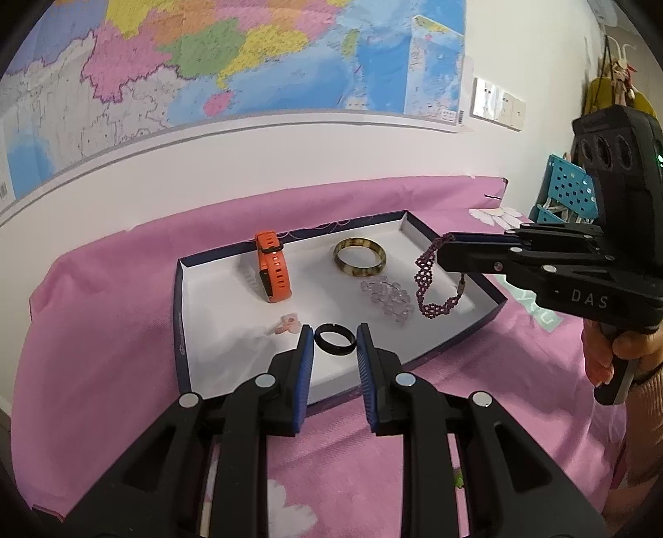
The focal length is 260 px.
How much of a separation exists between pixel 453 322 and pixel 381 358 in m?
0.174

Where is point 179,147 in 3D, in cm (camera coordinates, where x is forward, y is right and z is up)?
(24.6, -18.8, 14.6)

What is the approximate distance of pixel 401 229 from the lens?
352 mm

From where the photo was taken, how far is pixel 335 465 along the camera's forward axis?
13.3 centimetres

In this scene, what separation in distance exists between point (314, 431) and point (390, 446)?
2.18 inches

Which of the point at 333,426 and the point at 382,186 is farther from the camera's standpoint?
the point at 382,186

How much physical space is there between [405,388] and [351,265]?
0.671 ft

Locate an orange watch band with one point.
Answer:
(272, 267)

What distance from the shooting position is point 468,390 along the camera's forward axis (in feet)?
0.578

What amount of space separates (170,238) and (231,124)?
165 mm

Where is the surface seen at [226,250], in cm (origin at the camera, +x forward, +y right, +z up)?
(26.0, -11.6, 1.8)

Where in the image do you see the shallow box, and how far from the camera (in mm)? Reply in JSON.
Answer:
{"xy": [182, 298], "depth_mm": 214}

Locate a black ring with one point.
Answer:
(335,340)

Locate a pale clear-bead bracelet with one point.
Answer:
(388,299)

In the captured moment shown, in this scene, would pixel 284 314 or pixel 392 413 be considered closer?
pixel 392 413

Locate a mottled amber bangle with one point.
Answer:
(359, 257)

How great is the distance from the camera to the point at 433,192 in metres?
0.443

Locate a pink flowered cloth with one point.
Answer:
(104, 315)

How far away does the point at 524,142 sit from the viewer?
1.701ft

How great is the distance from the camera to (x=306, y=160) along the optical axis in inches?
13.18

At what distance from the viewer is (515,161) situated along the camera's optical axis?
0.546m

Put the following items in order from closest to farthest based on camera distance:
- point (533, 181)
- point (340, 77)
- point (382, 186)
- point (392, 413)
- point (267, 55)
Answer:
point (392, 413)
point (267, 55)
point (340, 77)
point (382, 186)
point (533, 181)

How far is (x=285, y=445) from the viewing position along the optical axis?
14.2 cm
